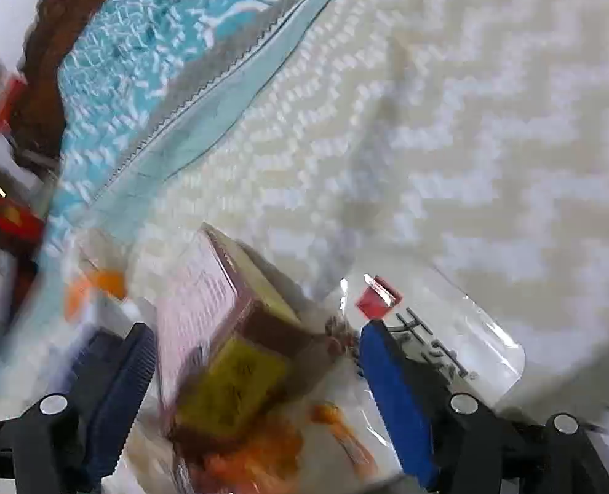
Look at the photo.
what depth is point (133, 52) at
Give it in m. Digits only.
1.082
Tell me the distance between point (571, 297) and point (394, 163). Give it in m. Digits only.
0.098
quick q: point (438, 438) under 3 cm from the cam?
no
